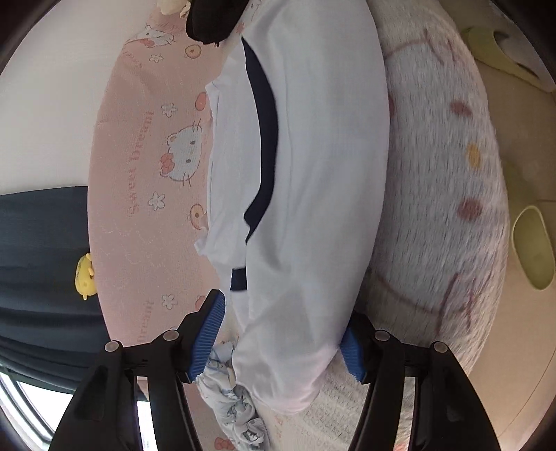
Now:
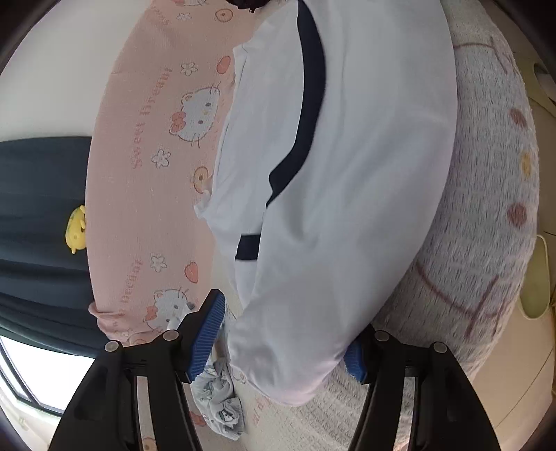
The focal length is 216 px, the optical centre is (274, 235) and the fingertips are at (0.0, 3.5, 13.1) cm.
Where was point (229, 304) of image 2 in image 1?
[232, 329]
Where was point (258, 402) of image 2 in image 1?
[278, 418]
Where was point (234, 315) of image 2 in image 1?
[236, 340]
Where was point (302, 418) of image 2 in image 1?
[314, 425]
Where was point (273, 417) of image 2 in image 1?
[291, 429]
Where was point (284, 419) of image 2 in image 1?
[301, 430]
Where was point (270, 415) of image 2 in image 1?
[288, 428]
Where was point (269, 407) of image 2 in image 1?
[287, 421]
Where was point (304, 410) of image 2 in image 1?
[313, 418]
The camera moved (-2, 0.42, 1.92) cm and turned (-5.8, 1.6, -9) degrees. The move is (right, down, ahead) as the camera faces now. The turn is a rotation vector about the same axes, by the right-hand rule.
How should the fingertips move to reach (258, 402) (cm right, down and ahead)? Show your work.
Same point in image 1: (278, 418)
Lens distortion: too large to triangulate
Depth by eye ~ 23.2 cm
Right of the camera ~ -2.2 cm
Down from the camera ~ 23.1 cm
Offset = (right, down, depth) - fingertips = (-2.2, 23.1, 23.2) - (0.0, 3.5, 13.1) = (-2.2, 19.6, 10.1) cm
If I closed now, would that point be between the fingertips? no
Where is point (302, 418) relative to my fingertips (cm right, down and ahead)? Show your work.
Same point in image 1: (314, 425)
Lens distortion: too large to triangulate
Depth by eye ~ 15.1 cm
Right of the camera ~ 2.7 cm
Down from the camera ~ 17.7 cm
Offset = (right, down, depth) - fingertips = (2.7, 17.7, 15.1) - (0.0, 3.5, 13.1) = (2.7, 14.2, 2.0) cm
If I closed now, would that point be between the fingertips? no
